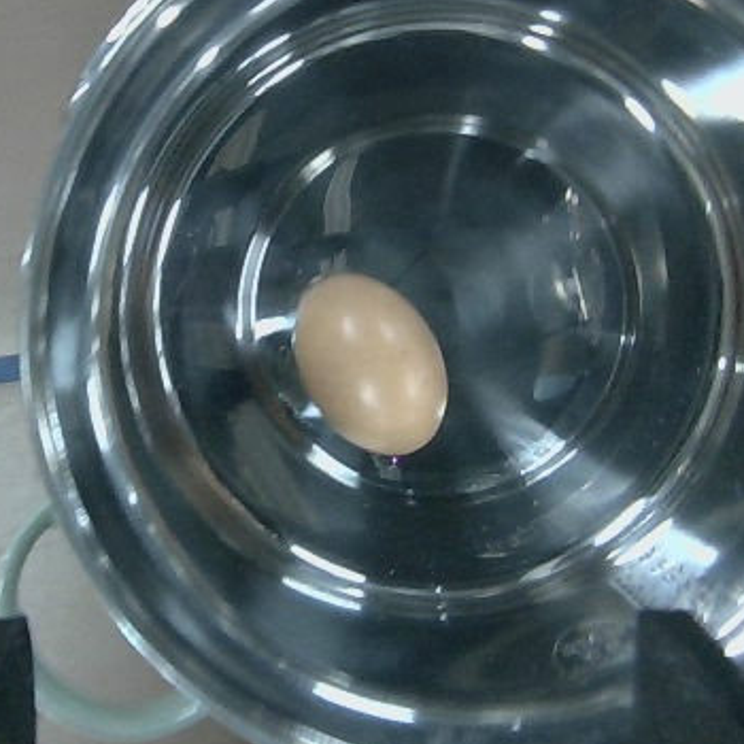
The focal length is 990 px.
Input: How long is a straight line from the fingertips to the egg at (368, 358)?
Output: 6.3 inches
